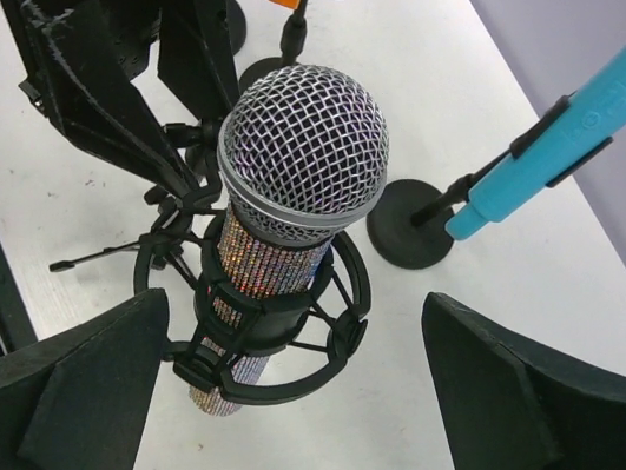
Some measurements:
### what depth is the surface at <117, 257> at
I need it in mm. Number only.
510

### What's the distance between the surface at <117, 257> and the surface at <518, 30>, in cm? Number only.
61.2

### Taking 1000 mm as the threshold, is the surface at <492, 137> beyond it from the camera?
nope

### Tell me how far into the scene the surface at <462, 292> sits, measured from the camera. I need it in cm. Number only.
58.0

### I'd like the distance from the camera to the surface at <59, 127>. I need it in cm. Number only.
21.5

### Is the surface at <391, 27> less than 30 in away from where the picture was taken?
yep

